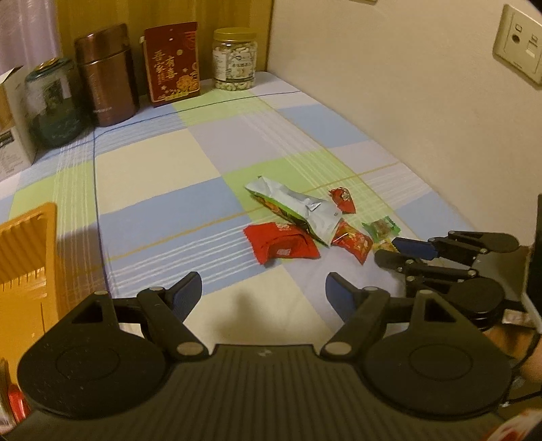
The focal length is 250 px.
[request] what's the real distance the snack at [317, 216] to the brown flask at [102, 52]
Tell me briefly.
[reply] roughly 449 mm
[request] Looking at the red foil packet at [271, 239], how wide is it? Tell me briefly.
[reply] I'd put it at 34 mm.
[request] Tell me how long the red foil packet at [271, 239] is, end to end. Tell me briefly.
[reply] I'd say 61 mm.
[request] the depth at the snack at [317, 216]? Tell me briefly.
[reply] The camera is 269 mm from the snack at [317, 216].
